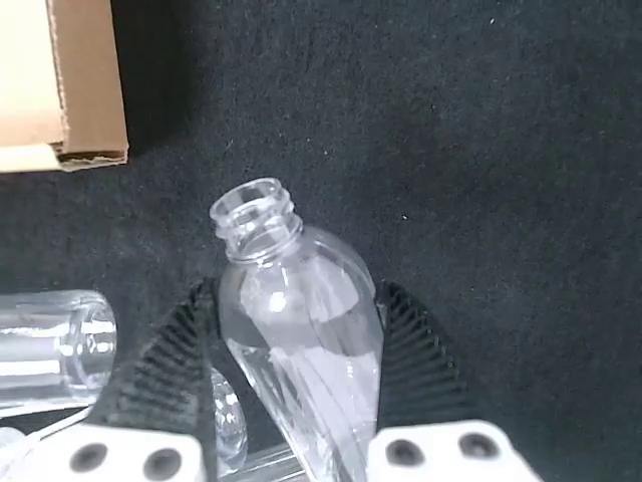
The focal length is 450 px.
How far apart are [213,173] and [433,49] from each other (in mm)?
97

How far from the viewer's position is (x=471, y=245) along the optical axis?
0.186 m

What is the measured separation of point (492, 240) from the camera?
0.185 metres

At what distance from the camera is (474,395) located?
0.090 m

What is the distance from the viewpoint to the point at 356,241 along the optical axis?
18.5 cm

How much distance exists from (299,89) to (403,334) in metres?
0.107

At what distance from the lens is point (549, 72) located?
175 millimetres

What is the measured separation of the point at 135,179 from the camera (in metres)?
0.181

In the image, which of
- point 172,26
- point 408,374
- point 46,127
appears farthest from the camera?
point 172,26

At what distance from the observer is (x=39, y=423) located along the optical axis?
19.7cm

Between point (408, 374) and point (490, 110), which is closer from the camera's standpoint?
point (408, 374)

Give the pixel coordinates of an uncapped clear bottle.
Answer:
(292,320)

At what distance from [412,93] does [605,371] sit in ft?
0.469

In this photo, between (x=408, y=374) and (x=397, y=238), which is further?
(x=397, y=238)

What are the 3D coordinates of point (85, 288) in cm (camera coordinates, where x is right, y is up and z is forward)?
(-9.5, -2.2, 18.9)

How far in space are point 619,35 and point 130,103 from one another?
0.618ft

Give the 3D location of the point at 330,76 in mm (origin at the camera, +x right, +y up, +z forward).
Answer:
(6, 61, 175)

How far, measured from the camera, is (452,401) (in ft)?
0.292
